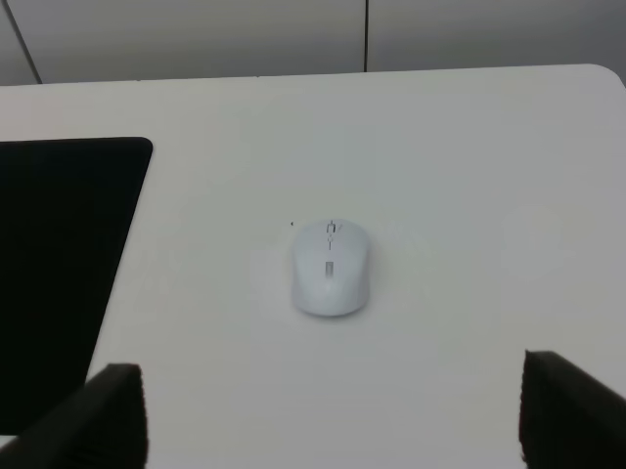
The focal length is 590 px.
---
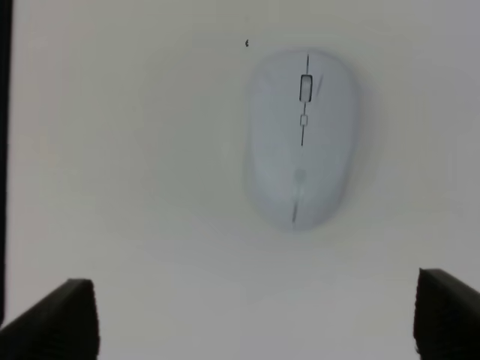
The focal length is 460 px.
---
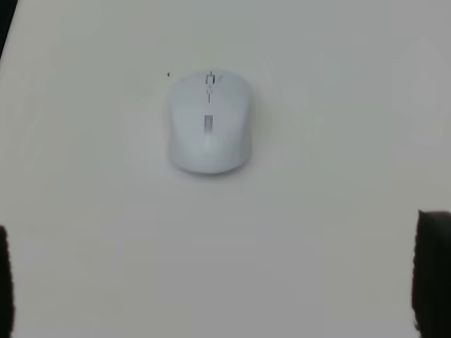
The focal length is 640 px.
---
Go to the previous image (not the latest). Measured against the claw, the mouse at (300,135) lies right.
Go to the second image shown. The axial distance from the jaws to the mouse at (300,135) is 0.165 meters.
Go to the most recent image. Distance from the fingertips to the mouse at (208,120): 0.340 meters.
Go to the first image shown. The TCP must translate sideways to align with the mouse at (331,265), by 0.019 meters to the right.
